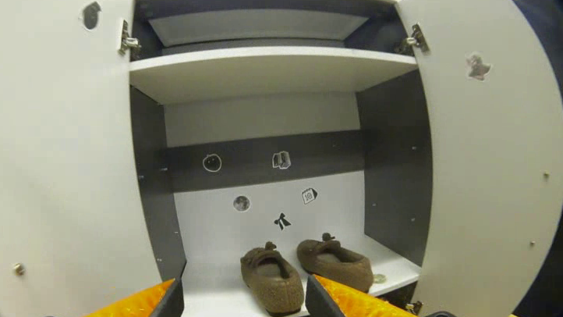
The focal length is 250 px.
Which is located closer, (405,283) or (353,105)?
(405,283)

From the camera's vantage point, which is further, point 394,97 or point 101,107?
point 394,97

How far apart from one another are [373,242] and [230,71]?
21.30 inches

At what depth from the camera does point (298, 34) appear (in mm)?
523

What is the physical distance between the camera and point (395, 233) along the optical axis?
1.604 ft

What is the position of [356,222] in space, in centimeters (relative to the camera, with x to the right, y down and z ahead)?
(20.8, 19.2, 63.7)

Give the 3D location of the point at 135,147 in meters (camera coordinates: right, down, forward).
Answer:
(-0.212, -0.021, 0.319)

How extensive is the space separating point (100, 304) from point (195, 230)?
0.418 meters

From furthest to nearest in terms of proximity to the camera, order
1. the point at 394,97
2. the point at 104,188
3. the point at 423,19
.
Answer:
the point at 394,97
the point at 423,19
the point at 104,188

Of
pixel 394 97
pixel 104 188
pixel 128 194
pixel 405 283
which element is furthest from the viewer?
pixel 394 97

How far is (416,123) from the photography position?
403 millimetres

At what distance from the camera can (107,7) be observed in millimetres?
184

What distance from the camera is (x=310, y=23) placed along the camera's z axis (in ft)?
1.500

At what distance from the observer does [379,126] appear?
529mm

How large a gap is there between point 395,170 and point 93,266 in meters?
0.524

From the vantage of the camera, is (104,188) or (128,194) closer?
(104,188)

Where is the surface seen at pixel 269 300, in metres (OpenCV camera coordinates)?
(-0.012, 0.244, 0.321)

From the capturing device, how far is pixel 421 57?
0.342 meters

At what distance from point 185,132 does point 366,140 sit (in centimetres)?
43.5

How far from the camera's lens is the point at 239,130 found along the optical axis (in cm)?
56.8

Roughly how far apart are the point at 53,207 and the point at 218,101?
0.482 meters

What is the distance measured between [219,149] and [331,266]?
0.370 m

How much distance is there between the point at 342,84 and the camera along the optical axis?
20.22 inches
